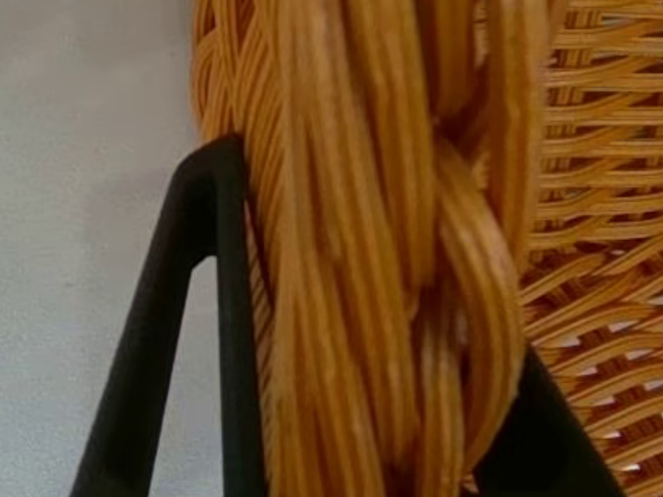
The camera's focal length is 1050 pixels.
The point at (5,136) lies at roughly 0.139 m from the camera.
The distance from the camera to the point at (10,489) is 0.166 m.
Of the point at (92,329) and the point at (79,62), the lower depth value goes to the point at (79,62).
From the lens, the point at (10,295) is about 0.150 m away.
